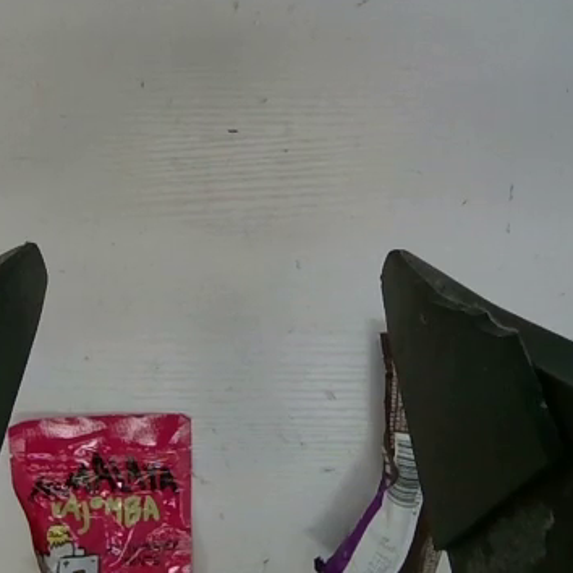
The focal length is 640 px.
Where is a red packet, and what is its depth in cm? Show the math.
Position in the image: (106, 509)
Endpoints: (15, 492), (191, 492)
Size in the image = 191 - 15 = 176 px
Physical size ≈ 8.6 cm
Distance from the camera = focal length * physical size / size in the image = 640 * 8.6 / 176 = 31.3 cm
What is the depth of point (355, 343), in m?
0.313
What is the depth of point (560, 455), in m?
0.069
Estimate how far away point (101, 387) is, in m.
0.315
